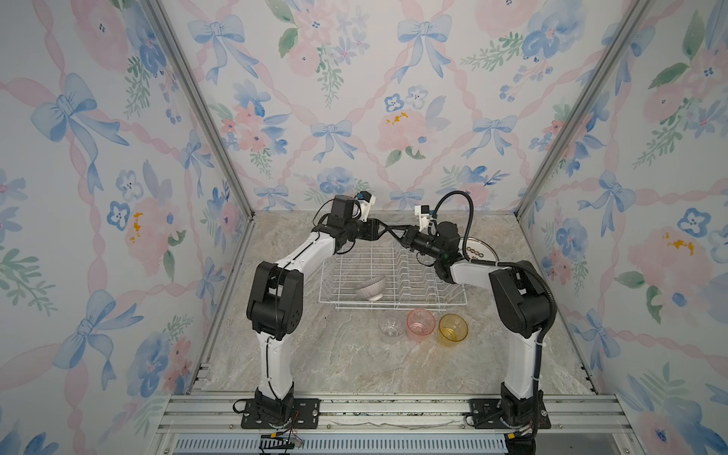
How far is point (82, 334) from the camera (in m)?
0.53
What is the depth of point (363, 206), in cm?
86.3
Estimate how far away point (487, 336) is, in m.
0.90
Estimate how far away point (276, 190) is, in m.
1.18
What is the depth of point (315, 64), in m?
0.82
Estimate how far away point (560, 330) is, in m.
0.91
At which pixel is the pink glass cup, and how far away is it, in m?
(420, 325), 0.906 m
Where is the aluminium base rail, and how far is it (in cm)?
(348, 425), 74.2 cm
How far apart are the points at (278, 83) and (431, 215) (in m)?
0.62
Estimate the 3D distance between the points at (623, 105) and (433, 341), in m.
0.85
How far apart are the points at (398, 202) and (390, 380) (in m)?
0.71
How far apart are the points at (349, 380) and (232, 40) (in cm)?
99.9
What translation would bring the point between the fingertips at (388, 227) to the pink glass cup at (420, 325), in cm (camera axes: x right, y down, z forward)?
10.2, 31.6, -0.9
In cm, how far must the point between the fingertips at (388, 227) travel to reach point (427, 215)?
13.0
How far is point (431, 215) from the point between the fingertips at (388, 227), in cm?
14.2
